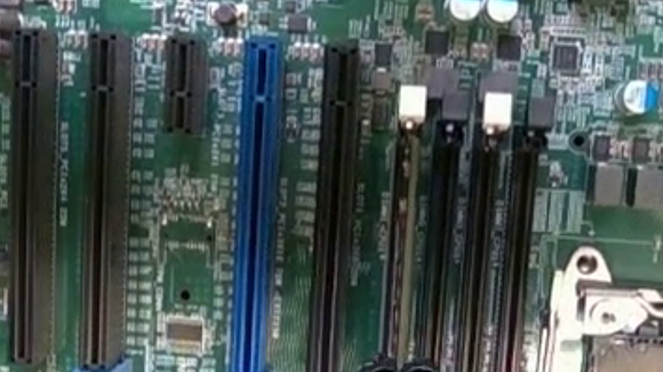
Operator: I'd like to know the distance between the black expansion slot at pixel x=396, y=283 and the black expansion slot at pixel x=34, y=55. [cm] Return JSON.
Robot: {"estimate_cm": 11.1}
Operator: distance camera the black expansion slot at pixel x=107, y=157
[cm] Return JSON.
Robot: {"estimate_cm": 19.4}
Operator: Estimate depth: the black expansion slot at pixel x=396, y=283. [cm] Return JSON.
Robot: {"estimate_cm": 19.7}
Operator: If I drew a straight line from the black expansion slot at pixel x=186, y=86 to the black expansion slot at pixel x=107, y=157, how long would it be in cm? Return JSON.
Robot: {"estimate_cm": 3.0}
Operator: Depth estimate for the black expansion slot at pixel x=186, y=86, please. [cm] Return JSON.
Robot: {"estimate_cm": 18.7}
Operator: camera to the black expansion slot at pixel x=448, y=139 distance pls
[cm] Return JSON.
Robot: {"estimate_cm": 18.2}
